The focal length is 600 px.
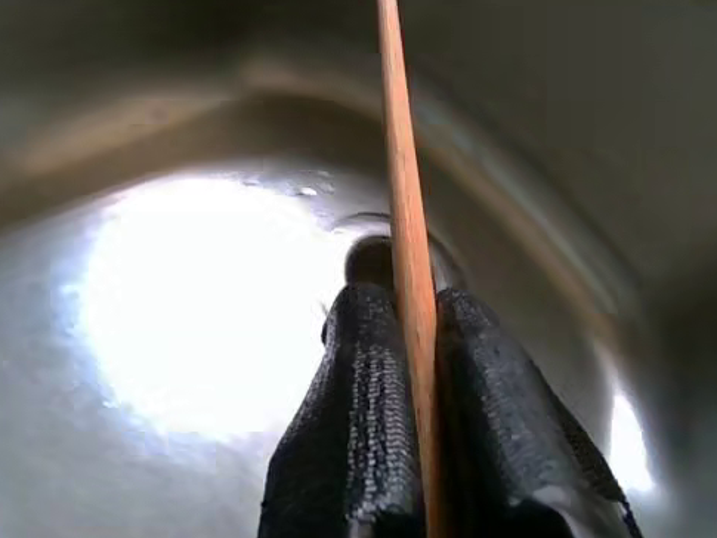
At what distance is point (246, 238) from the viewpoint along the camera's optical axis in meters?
0.368

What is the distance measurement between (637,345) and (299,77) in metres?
0.284

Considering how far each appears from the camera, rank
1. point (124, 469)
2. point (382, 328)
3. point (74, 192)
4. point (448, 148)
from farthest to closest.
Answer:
point (448, 148) → point (74, 192) → point (124, 469) → point (382, 328)

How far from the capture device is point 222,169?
1.257ft

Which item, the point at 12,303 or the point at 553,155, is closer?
the point at 12,303

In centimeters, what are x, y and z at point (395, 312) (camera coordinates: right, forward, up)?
(0.5, 8.8, -0.6)

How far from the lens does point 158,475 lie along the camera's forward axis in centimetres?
30.0

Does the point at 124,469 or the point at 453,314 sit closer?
the point at 453,314

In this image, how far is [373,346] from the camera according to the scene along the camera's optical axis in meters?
0.074

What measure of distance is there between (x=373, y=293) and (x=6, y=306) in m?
0.297

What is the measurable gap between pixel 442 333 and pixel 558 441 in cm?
2.4

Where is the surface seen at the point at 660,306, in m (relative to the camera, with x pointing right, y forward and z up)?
(0.180, 0.360, -0.023)

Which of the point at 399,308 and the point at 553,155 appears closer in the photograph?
the point at 399,308

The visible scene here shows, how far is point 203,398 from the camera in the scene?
0.321m

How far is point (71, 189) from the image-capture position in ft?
1.158

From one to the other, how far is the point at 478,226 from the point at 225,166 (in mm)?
174

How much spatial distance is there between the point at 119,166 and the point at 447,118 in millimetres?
225

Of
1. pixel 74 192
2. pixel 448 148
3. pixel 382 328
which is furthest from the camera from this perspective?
pixel 448 148

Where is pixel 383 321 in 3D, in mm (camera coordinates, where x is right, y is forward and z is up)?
(3, 80, -7)

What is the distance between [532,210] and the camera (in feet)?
1.369

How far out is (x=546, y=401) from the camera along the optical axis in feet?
0.224

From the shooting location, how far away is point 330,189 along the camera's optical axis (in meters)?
0.402

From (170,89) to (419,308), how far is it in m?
0.340
